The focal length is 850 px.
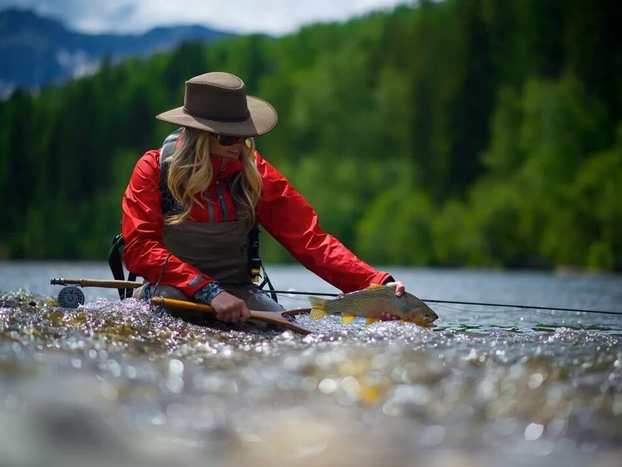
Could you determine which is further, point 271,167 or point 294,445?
point 271,167

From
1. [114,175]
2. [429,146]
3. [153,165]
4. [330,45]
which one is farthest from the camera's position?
[330,45]

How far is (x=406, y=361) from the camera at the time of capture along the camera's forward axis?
389 centimetres

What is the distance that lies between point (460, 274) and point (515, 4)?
27.4m

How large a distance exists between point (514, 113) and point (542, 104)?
669 cm

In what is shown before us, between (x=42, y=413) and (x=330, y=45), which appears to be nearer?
(x=42, y=413)

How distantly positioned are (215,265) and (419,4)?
5541 centimetres

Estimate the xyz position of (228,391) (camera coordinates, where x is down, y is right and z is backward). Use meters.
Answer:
(0.63, -0.33, -3.37)

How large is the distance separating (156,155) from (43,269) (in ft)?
73.2

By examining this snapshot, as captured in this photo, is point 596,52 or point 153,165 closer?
point 153,165

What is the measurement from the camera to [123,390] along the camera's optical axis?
10.8 feet

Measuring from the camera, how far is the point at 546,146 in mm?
36234

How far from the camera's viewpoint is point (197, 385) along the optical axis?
11.3 ft

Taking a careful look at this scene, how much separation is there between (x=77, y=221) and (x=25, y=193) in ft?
22.3

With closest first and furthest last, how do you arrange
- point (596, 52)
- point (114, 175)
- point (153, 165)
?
point (153, 165), point (596, 52), point (114, 175)

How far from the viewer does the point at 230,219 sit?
590 centimetres

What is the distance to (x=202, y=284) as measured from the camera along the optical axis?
5.41 meters

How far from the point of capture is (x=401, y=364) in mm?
3812

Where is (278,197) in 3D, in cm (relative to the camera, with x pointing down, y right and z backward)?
(-25, -23, -603)

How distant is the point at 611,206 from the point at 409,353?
86.7 feet

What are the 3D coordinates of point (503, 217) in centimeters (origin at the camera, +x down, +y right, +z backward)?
(-64, 796, -3510)

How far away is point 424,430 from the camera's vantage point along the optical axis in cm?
303

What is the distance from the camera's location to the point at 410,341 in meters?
4.73
